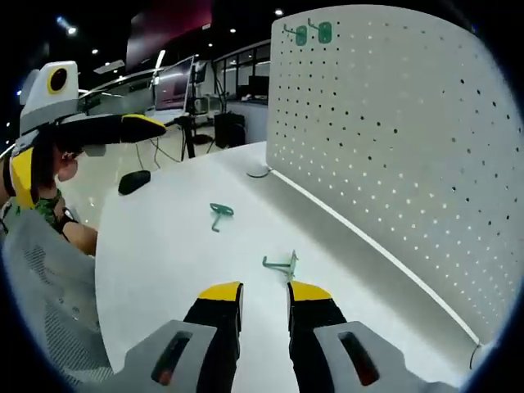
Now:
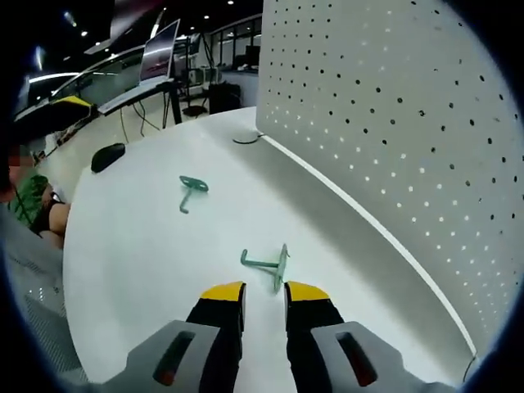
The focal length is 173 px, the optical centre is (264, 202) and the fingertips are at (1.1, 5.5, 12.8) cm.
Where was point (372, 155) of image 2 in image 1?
[371, 192]
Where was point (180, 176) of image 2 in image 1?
[210, 203]
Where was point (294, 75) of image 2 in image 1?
[301, 112]
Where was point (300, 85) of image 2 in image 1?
[307, 121]
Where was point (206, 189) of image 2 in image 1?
[232, 214]
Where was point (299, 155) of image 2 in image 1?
[304, 187]
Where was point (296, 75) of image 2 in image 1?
[303, 112]
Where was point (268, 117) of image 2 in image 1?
[277, 152]
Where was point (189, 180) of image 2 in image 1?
[218, 207]
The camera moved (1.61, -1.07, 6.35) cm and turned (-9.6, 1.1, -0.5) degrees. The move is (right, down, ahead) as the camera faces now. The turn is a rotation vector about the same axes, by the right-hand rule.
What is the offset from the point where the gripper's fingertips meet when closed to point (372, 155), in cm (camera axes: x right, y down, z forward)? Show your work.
Same point in image 1: (371, 192)
Lens distortion: too large to triangulate
Estimated depth ≈ 16.3 cm
Right of the camera ≈ 12.3 cm
Down from the camera ≈ -5.2 cm
Offset = (right, down, depth) - fingertips = (12.3, -5.2, 16.3) - (1.1, 5.5, 12.8) = (11.2, -10.7, 3.5) cm
Between the fingers? no
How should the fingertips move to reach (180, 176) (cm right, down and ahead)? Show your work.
Same point in image 1: (210, 203)
Lens distortion: too large to triangulate
Estimated depth ≈ 20.5 cm
Right of the camera ≈ -10.9 cm
Down from the camera ≈ -3.4 cm
Offset = (right, down, depth) - fingertips = (-10.9, -3.4, 20.5) - (1.1, 5.5, 12.8) = (-12.0, -8.9, 7.7) cm
Between the fingers? no
